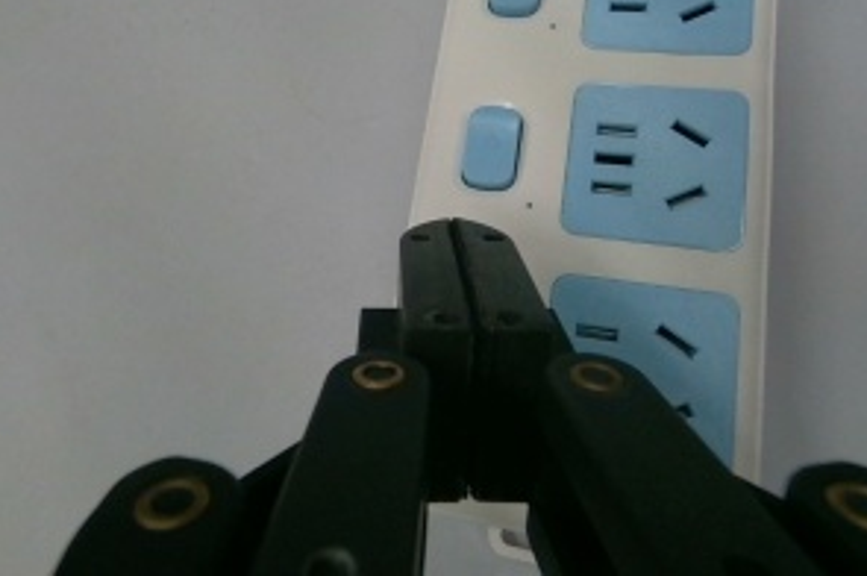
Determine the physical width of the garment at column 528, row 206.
I don't see any garment in this image.
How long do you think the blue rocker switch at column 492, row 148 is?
19 mm
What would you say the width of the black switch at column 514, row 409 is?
I'd need a view that shows the black switch, and this one doesn't.
